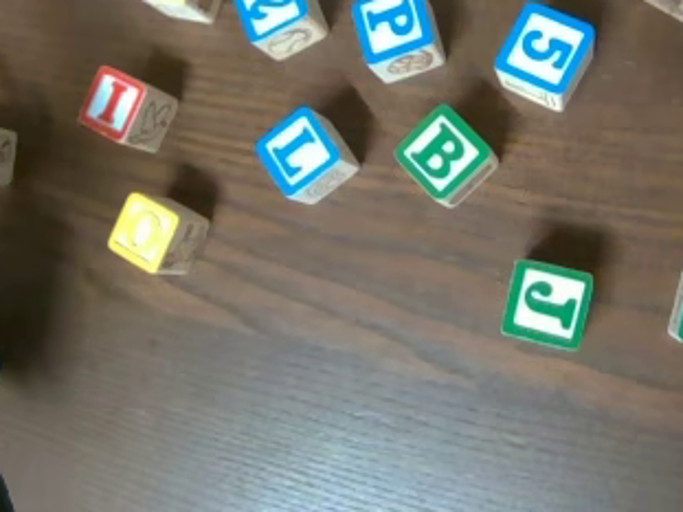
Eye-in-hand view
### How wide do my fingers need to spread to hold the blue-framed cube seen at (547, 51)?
roughly 32 millimeters

